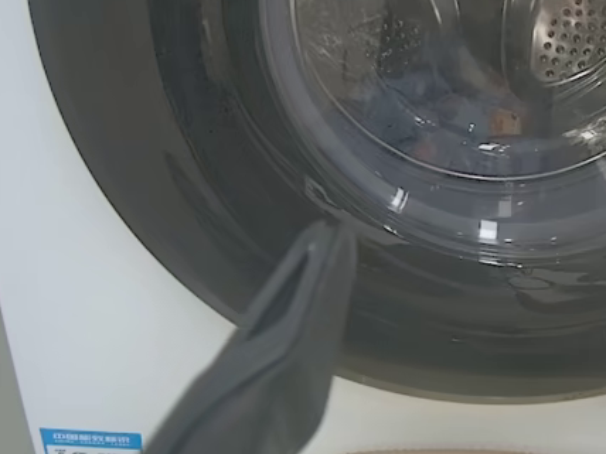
Of the spot at pixel 463,440 and the spot at pixel 254,228, the one in front from the camera's view is the spot at pixel 254,228.
Of the spot at pixel 71,169 and the spot at pixel 155,338, the one sitting further away is the spot at pixel 155,338.
As the crow flies, the clothes @ 455,112 to the spot at pixel 254,228 is 5 inches.
The spot at pixel 564,436 is farther from the camera than the spot at pixel 503,191 by 4 inches.
